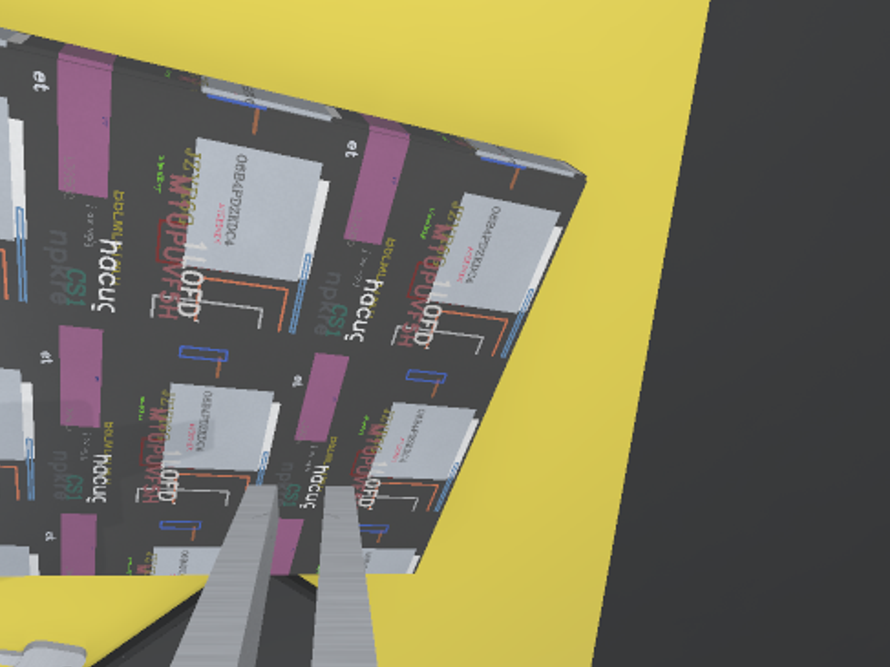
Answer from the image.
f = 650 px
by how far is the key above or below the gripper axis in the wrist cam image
Down 109 mm.
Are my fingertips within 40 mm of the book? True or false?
False.
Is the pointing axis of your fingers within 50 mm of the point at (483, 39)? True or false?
False.
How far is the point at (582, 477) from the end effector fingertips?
~147 mm.
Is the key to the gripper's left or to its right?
Left.
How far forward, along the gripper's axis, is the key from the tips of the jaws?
~60 mm.
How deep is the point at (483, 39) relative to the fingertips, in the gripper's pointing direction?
~53 mm.
